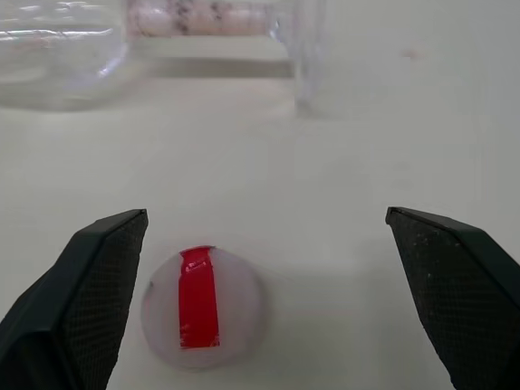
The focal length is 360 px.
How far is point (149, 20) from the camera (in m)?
0.165
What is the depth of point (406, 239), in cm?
9.2
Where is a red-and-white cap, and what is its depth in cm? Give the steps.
Location: (203, 307)
Edge pixels: (142, 324), (261, 290)
Apparent size = √((261 − 142)² + (324 − 290)²) = 124 px
True size ≈ 3.7 cm
Distance from the camera = focal length × true size / apparent size = 360 × 3.7 / 124 = 10.7 cm
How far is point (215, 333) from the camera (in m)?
0.098
